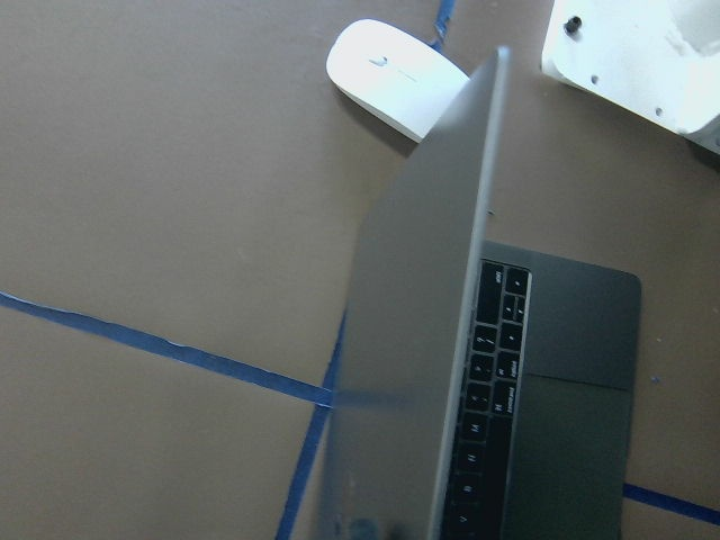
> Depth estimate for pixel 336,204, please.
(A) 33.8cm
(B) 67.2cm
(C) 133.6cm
A
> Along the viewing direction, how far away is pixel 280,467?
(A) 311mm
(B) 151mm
A
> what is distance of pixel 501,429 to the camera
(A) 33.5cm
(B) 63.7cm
A
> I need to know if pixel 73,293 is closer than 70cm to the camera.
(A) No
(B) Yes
B
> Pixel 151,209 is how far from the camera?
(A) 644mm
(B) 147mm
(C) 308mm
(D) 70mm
C
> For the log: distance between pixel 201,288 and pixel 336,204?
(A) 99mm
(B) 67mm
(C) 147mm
A
